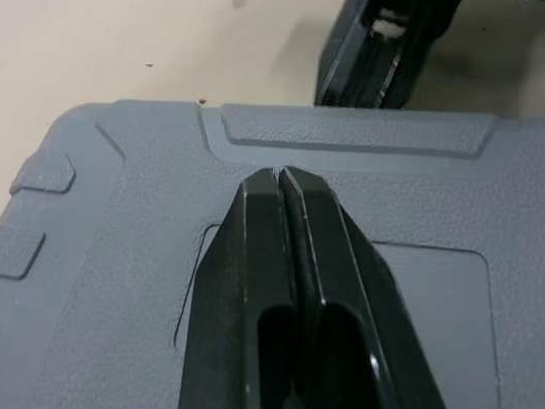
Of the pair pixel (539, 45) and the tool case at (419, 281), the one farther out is pixel (539, 45).
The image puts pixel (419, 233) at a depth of 3.6 inches.
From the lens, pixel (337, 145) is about 4.3 inches away.
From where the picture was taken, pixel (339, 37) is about 5.1 inches away.
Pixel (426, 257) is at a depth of 3.5 inches.
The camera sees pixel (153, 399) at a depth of 3.0 inches.
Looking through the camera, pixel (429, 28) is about 4.9 inches away.
